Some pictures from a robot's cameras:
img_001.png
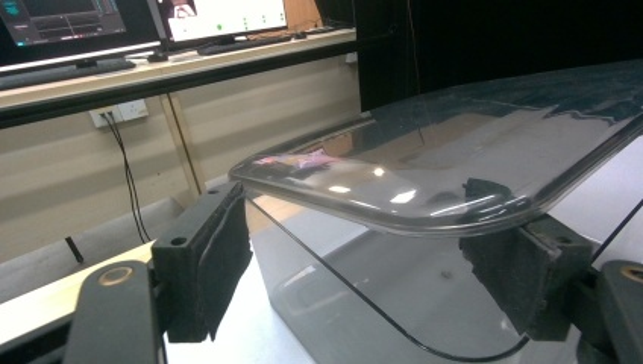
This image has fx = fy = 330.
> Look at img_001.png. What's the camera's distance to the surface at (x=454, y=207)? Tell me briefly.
Maybe 8.2 centimetres.
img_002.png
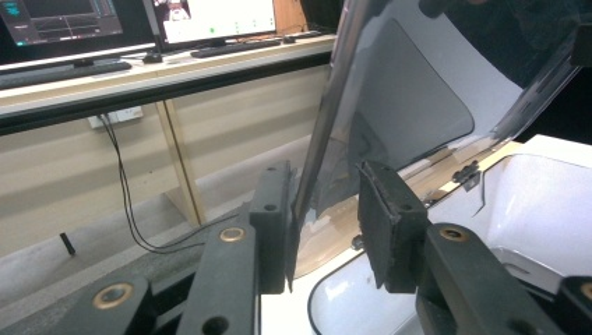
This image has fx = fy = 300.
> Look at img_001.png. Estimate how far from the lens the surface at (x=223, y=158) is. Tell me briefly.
Maybe 147.2 centimetres.
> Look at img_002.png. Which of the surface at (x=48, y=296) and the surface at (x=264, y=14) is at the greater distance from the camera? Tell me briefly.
Farther: the surface at (x=264, y=14)
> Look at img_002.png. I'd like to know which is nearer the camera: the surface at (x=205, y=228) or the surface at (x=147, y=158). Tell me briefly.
The surface at (x=147, y=158) is closer.
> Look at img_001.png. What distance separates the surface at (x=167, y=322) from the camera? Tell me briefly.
The depth is 7.3 centimetres.
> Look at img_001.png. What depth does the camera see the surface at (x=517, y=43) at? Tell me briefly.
Close to 116.2 centimetres.
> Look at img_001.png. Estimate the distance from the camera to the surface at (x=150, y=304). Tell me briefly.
It's about 5.7 centimetres away.
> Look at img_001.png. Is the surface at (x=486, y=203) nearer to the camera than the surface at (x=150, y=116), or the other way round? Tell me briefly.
The surface at (x=486, y=203) is closer.
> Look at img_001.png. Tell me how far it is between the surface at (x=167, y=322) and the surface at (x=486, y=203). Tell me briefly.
About 7.9 centimetres apart.
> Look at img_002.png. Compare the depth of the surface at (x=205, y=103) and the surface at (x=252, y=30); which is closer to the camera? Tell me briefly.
That's the surface at (x=205, y=103).
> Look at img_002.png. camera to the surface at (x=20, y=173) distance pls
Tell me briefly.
Estimated at 97.2 centimetres.
